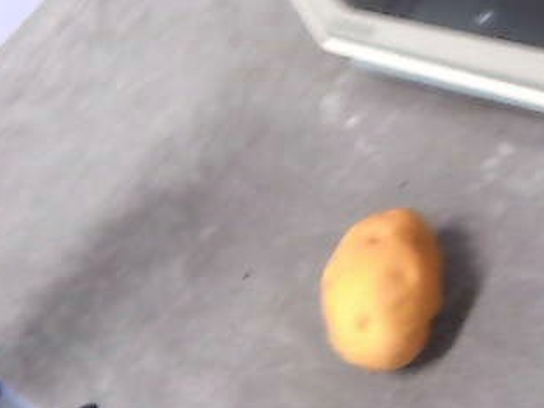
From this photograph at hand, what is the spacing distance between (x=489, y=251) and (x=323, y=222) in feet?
0.40

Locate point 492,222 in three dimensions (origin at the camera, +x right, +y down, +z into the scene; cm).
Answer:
(13.0, 1.0, 45.4)

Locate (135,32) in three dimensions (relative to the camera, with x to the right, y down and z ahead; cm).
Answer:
(-12.5, -15.9, 77.9)

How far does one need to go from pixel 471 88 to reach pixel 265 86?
7.59 inches

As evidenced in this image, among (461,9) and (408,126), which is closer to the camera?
(461,9)

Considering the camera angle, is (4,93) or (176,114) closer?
(176,114)

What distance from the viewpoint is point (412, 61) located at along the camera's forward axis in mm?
524

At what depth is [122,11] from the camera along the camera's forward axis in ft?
2.67

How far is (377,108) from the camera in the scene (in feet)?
1.84

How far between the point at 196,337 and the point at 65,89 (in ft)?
1.15

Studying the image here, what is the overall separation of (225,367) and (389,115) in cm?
20.6

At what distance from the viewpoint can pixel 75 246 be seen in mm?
633

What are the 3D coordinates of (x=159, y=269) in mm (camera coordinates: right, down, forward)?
(-79, 47, 573)

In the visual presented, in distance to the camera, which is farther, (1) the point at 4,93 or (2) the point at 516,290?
(1) the point at 4,93

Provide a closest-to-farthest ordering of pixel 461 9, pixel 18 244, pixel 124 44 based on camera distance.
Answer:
pixel 461 9 < pixel 18 244 < pixel 124 44

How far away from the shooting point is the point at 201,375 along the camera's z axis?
49.7 cm

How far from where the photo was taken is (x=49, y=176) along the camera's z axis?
0.70 meters

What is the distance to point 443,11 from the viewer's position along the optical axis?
461 millimetres

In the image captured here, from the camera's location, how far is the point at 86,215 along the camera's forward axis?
2.135 feet

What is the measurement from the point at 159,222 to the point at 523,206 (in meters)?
0.28

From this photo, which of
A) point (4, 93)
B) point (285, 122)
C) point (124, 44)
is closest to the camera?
point (285, 122)

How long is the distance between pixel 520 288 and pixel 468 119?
13.8cm

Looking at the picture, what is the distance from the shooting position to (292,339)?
47.9 centimetres
